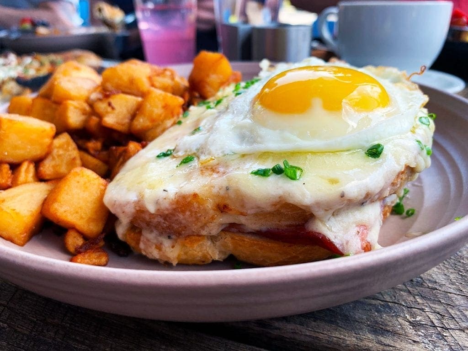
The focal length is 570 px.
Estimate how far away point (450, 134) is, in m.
0.263
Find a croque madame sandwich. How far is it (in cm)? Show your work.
Position in the image: (277, 167)
Opposite edges: (118, 221), (429, 116)
Size in pixels = sqrt((429 - 118)^2 + (221 - 116)^2) = 328 px
True size: about 11.9 cm
Depth = focal length * true size / size in pixels = 570 * 11.9 / 328 = 20.7 cm
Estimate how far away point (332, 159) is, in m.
0.198
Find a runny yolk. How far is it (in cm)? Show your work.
Position in the image: (322, 88)
Opposite edges: (260, 90), (384, 89)
Size in pixels = sqrt((384 - 260)^2 + (90 - 89)^2) = 124 px
True size: about 4.8 cm
Depth = focal length * true size / size in pixels = 570 * 4.8 / 124 = 22.1 cm
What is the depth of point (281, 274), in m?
0.160
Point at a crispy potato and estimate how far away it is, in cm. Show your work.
Position in the image: (78, 202)
Opposite edges: (75, 168), (85, 237)
Size in pixels = sqrt((85 - 75)^2 + (237 - 168)^2) = 70 px
True size: about 2.7 cm
Depth = focal length * true size / size in pixels = 570 * 2.7 / 70 = 22.0 cm
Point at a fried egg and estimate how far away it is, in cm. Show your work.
Position in the image: (310, 112)
Opposite edges: (178, 141), (422, 93)
Size in pixels = sqrt((422 - 178)^2 + (141 - 93)^2) = 249 px
True size: about 9.5 cm
Depth = focal length * true size / size in pixels = 570 * 9.5 / 249 = 21.7 cm
